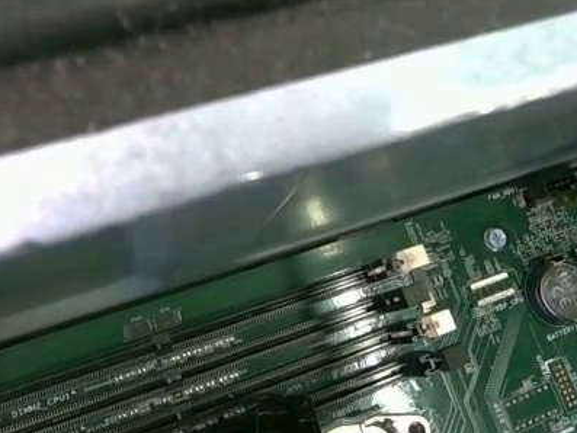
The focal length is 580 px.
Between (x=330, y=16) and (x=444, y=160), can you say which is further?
(x=444, y=160)

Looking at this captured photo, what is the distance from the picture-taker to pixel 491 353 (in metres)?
0.194

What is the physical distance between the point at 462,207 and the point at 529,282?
3.4 centimetres

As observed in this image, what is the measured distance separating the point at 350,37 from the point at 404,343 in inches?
6.19

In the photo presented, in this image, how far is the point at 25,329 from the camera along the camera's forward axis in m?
0.161

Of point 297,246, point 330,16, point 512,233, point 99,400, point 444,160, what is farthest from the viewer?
point 512,233

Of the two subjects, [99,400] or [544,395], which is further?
[544,395]

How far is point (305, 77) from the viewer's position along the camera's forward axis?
0.112ft

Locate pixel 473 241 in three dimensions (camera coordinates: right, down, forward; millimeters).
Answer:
(63, 9, 202)

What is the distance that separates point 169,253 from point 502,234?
0.121 m

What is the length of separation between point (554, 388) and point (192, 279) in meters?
0.124

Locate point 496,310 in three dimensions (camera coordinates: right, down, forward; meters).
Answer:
(0.069, 0.031, 0.198)

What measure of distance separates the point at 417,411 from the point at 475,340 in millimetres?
31

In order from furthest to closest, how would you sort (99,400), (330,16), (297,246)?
(297,246) > (99,400) > (330,16)

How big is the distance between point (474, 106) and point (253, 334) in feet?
0.484

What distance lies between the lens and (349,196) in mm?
136

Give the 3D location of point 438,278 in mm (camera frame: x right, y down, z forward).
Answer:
(49, 20, 195)

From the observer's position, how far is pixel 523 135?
0.140 metres

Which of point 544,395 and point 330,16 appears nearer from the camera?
point 330,16

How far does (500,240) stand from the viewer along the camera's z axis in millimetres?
202

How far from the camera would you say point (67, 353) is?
16.4 centimetres

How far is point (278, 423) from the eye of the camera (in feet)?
0.434

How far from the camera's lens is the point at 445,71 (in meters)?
0.037
